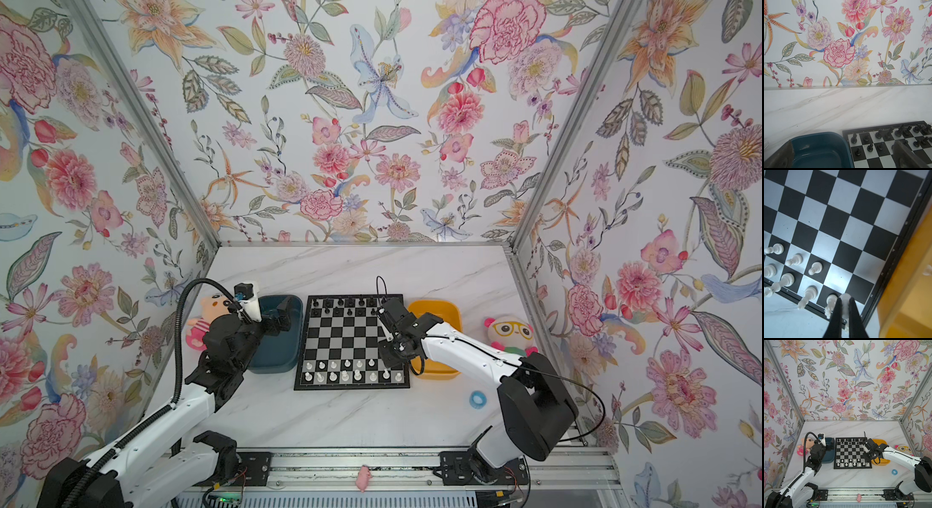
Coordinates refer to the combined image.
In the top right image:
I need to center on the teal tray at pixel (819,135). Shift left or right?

Left, judging by the image.

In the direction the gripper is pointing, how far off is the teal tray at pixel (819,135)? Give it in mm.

Approx. 128 millimetres.

